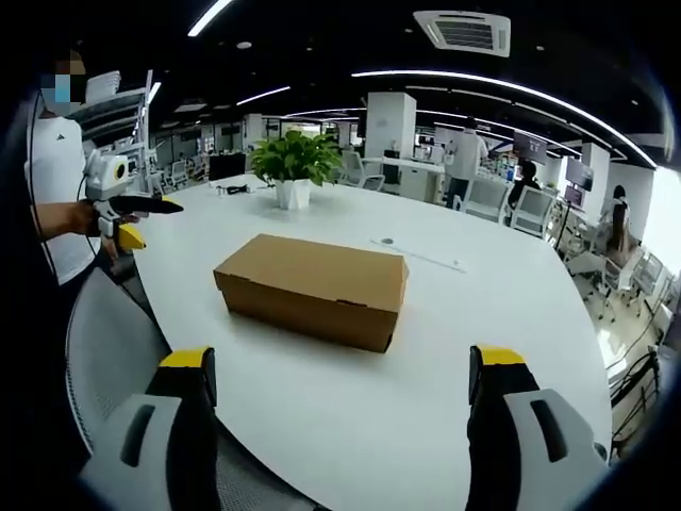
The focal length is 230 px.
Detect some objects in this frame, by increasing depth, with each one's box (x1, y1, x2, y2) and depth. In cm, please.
1. brown cardboard box: [214, 234, 409, 352], 29.7 cm
2. green potted plant: [251, 131, 340, 210], 74.3 cm
3. white office chair: [454, 179, 509, 222], 182.1 cm
4. black computer monitor: [209, 153, 246, 181], 260.1 cm
5. white office chair: [338, 151, 385, 192], 325.5 cm
6. white office chair: [170, 161, 188, 188], 421.0 cm

